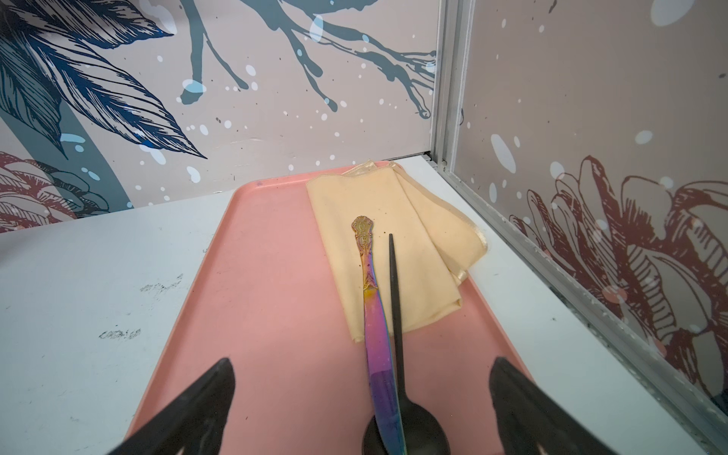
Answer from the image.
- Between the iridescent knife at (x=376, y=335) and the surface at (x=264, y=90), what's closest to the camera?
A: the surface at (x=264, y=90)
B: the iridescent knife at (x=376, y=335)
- B
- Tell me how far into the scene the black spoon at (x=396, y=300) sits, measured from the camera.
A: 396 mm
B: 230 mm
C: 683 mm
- B
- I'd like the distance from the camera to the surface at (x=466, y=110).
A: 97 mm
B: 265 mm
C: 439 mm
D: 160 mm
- C
